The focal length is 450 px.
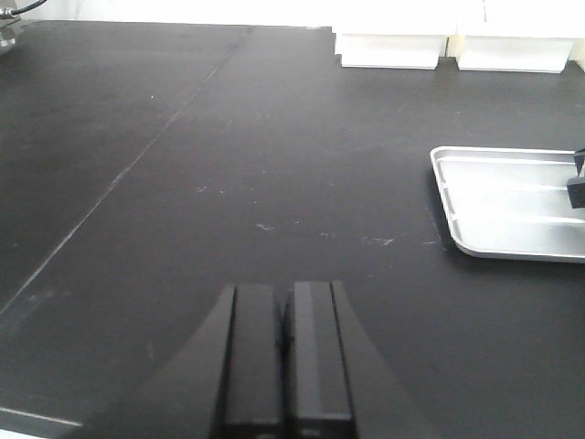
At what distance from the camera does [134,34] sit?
0.857 m

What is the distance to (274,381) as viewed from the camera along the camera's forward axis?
0.264 ft

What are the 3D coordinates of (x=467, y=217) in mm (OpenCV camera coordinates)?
(148, 14, 362)

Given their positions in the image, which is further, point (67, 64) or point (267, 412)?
point (67, 64)

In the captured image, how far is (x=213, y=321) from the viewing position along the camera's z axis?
0.315 feet

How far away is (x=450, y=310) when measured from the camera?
0.290 metres

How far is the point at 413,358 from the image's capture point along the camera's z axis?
26.3 centimetres

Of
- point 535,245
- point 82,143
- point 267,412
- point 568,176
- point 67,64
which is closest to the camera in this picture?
point 267,412

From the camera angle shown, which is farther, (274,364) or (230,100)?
(230,100)

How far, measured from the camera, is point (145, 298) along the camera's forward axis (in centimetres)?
30.9

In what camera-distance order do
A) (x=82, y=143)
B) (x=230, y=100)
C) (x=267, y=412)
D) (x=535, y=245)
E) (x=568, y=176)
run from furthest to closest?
(x=230, y=100) → (x=82, y=143) → (x=568, y=176) → (x=535, y=245) → (x=267, y=412)

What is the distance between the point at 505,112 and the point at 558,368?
1.121ft

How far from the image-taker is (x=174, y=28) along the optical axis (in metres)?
0.883

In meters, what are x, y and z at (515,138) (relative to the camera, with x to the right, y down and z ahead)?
(0.240, -0.063, 0.467)

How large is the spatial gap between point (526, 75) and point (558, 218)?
0.327 meters

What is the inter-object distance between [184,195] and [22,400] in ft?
0.660

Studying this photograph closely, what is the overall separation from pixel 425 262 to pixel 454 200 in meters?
0.081

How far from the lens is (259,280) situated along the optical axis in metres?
0.319

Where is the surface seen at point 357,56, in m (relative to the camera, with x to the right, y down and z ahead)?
(0.106, -0.200, 0.631)

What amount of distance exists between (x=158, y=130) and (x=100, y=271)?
0.229 m

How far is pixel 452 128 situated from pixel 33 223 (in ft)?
1.375

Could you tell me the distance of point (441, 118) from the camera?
0.514 meters

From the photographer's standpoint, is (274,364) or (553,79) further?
(553,79)
